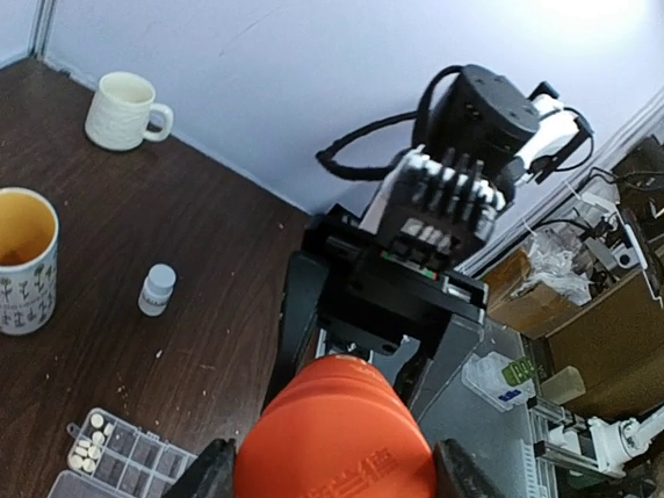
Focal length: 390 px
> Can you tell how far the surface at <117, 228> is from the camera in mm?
447 mm
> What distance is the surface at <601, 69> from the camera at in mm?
506 mm
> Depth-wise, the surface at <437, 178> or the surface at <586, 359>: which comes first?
The surface at <437, 178>
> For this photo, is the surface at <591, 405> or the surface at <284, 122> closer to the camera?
The surface at <284, 122>
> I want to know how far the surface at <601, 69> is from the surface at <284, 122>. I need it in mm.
563 mm
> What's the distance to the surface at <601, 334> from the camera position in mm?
2298 mm
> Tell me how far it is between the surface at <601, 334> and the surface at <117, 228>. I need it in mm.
2948 mm
